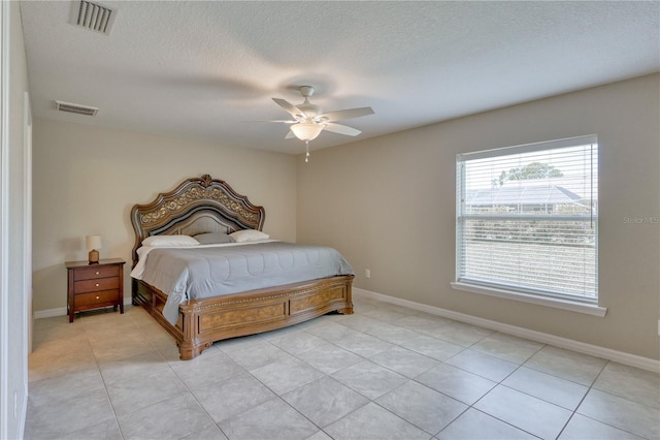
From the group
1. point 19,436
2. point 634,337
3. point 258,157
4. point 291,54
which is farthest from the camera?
point 258,157

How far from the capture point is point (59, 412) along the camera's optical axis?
214 cm

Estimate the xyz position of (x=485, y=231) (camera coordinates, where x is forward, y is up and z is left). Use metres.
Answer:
(3.92, -0.14, -1.83)

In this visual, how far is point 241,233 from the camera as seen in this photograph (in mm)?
5367

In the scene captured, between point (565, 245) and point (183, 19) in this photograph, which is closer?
point (183, 19)

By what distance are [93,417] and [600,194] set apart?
4349 mm

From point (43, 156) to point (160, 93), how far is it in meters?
2.15

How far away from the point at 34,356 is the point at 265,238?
314 cm

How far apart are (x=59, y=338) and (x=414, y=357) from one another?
355cm

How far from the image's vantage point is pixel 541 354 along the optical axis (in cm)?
310

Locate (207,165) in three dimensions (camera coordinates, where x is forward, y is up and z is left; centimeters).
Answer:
(542, 88, 199)

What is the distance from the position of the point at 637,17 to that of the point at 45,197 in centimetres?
587

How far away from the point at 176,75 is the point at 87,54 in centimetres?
61

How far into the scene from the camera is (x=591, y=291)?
3152mm

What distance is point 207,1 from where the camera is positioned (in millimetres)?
1863

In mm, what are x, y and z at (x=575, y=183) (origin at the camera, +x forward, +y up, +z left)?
(3213, 353, -2373)

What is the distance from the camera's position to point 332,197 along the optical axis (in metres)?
5.81

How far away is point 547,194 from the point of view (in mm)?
3402

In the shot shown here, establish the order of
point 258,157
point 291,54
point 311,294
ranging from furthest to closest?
1. point 258,157
2. point 311,294
3. point 291,54

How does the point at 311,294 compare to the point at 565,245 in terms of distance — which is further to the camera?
the point at 311,294

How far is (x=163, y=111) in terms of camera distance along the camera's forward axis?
3764mm

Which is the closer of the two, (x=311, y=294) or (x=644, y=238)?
(x=644, y=238)

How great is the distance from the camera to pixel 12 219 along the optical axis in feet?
5.26
